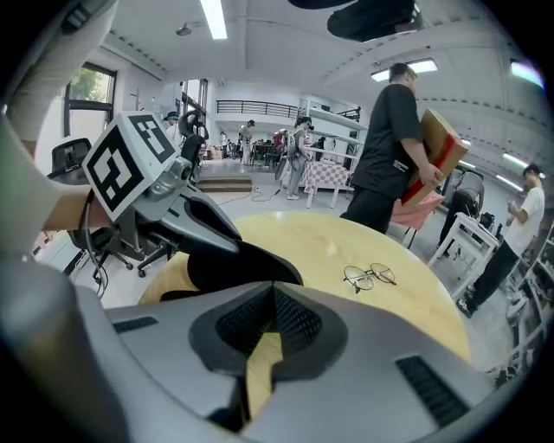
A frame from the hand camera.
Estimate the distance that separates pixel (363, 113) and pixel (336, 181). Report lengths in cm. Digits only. 291.4
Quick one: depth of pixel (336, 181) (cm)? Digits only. 202.6
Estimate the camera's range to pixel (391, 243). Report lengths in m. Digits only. 0.293
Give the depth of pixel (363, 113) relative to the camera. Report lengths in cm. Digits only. 268.9
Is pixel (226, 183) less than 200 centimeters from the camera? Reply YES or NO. NO.
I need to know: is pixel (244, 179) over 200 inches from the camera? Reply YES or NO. NO.
